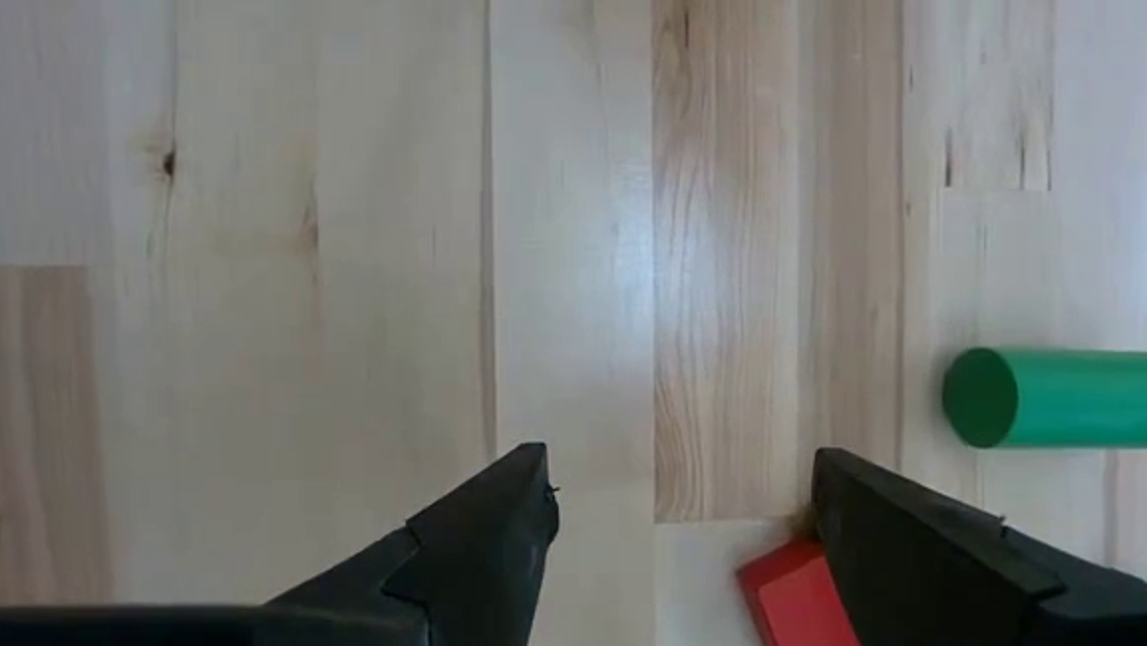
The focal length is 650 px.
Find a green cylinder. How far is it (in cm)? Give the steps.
Pixel: (1026, 396)
Edge pixels: (1070, 350), (1070, 446)
Size in the image = 446 - 350 = 96 px
True size: about 2.7 cm
Depth = focal length * true size / size in the image = 650 * 2.7 / 96 = 18.3 cm
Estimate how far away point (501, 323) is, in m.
0.174
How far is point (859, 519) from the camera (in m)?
0.087
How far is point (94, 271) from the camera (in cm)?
15.4
